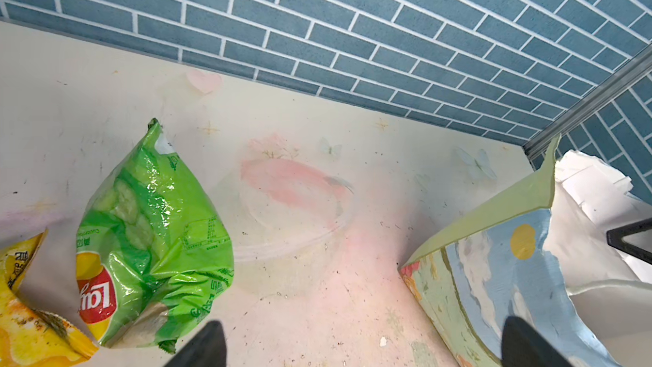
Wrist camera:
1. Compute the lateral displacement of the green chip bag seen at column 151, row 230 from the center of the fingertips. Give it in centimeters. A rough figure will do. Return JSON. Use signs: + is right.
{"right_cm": -17}
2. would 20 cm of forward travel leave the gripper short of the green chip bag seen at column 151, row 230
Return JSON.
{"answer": false}
